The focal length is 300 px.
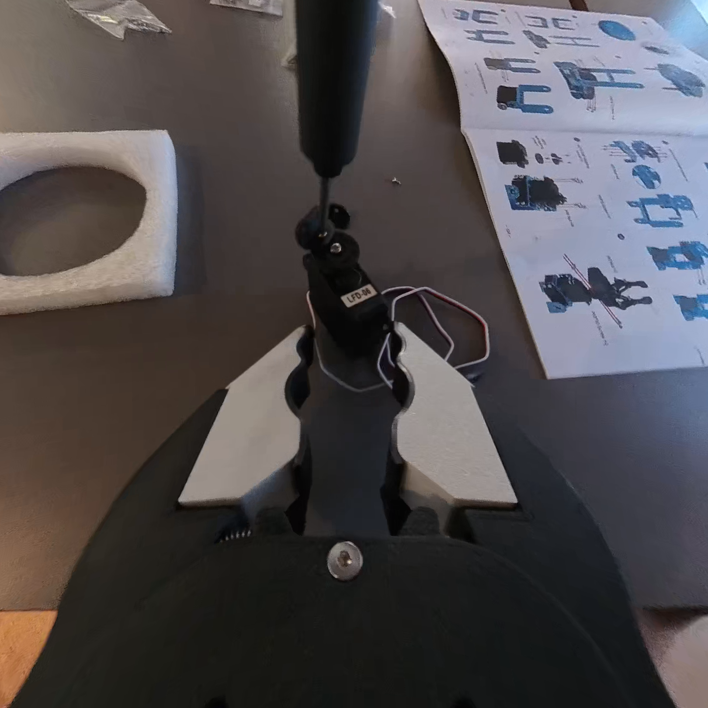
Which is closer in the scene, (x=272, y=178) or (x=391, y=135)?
(x=272, y=178)

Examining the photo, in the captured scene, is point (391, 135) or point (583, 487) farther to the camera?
point (391, 135)

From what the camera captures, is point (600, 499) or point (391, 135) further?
point (391, 135)

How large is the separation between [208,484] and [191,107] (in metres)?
0.272

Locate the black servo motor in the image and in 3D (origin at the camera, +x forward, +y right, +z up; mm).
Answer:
(346,302), at (124, -3, 21)

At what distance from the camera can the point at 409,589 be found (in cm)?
4.7

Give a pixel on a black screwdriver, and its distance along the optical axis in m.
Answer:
[331,88], 0.064 m

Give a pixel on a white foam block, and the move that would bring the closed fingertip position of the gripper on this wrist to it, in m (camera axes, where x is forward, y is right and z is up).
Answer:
[88,218], offset (0.022, -0.156, 0.066)

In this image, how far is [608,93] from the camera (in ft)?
0.848

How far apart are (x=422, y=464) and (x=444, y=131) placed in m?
0.269

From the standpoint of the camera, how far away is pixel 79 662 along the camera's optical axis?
4.3 cm

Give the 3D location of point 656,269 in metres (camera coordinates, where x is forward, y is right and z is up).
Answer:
(0.207, 0.211, 0.059)

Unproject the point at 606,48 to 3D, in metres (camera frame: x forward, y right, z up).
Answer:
(0.297, 0.252, 0.305)

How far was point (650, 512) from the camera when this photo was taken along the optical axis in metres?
0.149

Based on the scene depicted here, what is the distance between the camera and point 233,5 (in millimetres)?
266

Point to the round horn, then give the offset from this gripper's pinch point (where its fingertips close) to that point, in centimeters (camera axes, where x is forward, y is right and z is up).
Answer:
(339,251), offset (-2.8, -0.6, 2.9)

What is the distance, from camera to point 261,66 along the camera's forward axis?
0.795ft

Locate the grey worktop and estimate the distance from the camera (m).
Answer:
(229,115), 0.218 m

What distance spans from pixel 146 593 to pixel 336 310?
4.05 inches

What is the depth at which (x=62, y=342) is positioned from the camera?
14.8cm

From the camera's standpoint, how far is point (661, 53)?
30.2 centimetres

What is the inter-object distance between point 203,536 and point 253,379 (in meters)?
0.049

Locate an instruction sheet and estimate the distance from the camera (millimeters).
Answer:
(593,191), 227 millimeters
